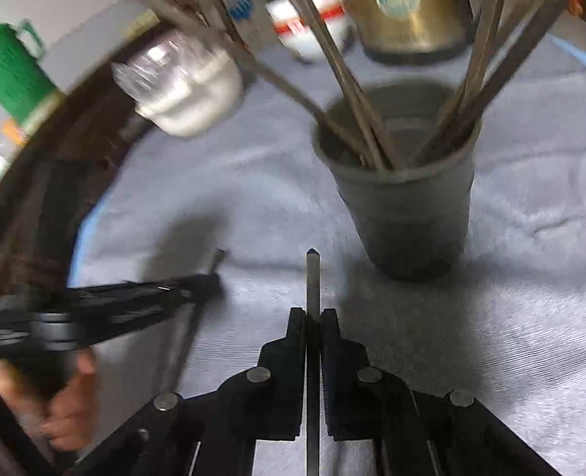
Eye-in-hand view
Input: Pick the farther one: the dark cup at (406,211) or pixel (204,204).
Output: pixel (204,204)
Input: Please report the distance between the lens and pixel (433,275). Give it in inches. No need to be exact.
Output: 6
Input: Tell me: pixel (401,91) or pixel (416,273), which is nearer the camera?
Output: pixel (401,91)
